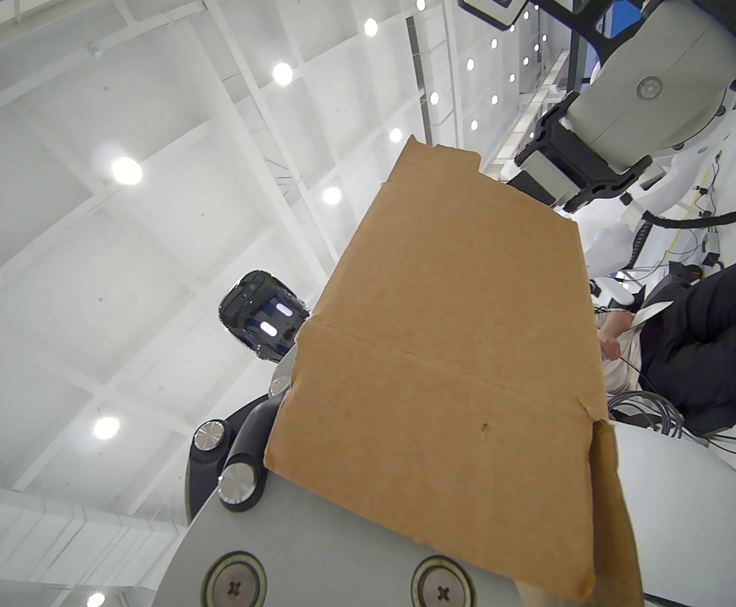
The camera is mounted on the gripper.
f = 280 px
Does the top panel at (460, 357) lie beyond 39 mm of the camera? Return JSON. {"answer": true}
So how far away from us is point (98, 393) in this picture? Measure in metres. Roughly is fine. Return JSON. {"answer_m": 3.20}
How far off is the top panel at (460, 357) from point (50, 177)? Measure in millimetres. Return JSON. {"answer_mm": 3866}
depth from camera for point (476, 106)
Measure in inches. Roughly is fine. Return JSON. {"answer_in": 215}
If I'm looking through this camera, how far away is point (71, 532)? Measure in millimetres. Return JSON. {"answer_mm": 3258}
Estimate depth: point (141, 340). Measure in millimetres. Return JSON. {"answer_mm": 3330}
